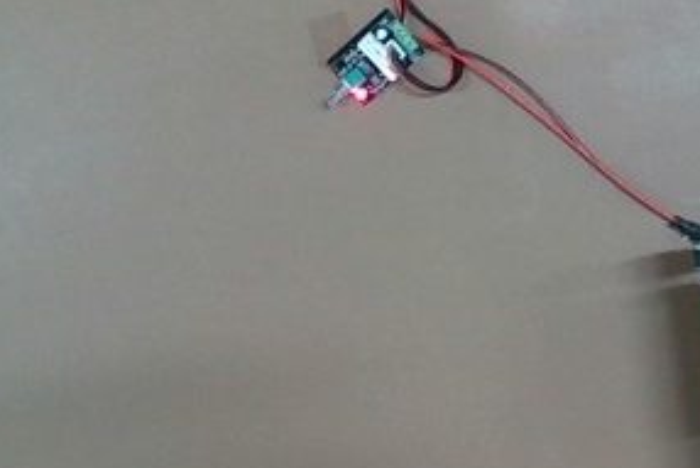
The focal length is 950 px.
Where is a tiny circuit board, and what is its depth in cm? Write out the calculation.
Position in the image: (373, 60)
Edge pixels: (329, 99), (405, 30)
Apparent span = sqrt((405 - 329)**2 + (99 - 30)**2) = 103 px
Actual span ~ 6.1 cm
Distance from the camera = focal length * actual span / apparent span = 950 * 6.1 / 103 = 56.3 cm
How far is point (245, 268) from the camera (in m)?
0.580
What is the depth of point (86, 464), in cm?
59.0
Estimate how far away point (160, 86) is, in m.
0.571
